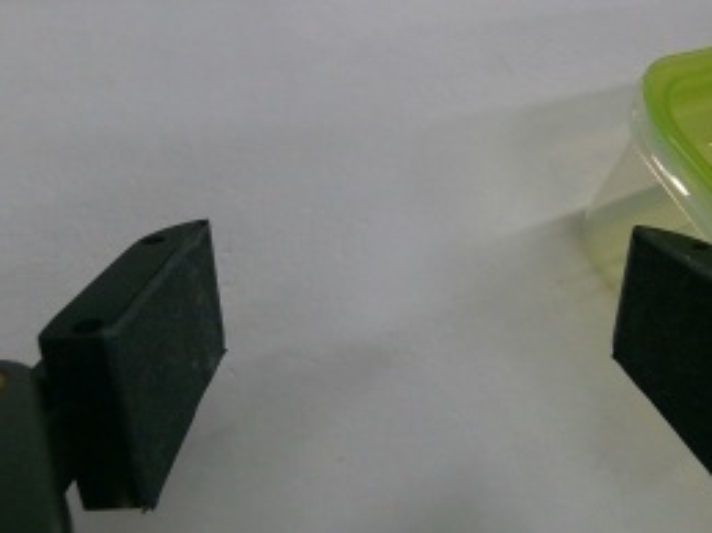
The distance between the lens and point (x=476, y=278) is 6.1in.
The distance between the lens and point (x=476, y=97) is 7.7in.
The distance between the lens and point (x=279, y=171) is 6.2in.
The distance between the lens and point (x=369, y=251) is 5.9in.
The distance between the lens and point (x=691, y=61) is 5.8in.
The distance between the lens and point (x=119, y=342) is 2.8in.
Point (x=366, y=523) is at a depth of 4.6in.
